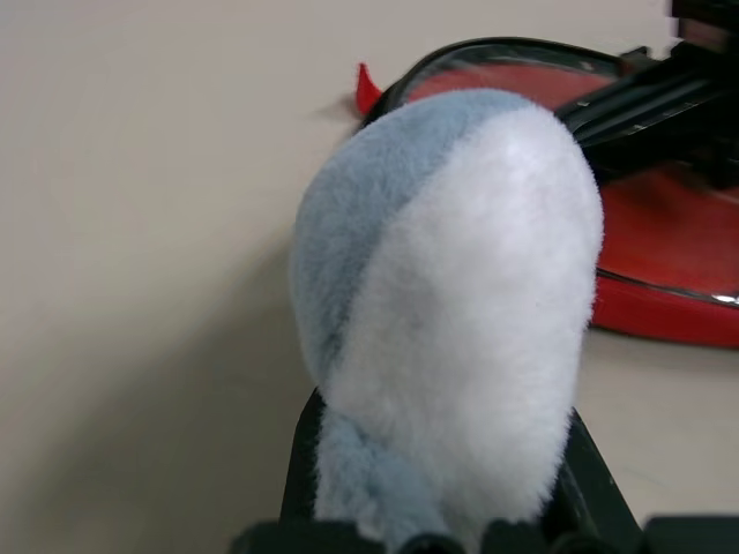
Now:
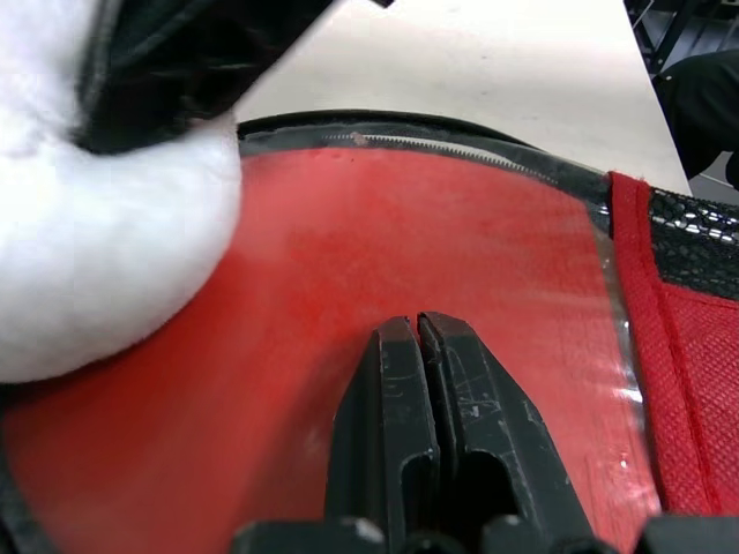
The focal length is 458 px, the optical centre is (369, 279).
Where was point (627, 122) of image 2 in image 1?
out of view
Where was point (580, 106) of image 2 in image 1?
out of view
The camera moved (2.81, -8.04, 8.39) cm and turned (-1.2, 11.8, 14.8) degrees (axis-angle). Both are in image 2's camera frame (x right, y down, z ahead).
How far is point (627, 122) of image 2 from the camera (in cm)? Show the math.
In image 1: out of view, so can't triangulate
Estimated depth ≈ 20.5 cm
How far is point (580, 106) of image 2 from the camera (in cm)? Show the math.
In image 1: out of view, so can't triangulate
Estimated depth ≈ 21.0 cm
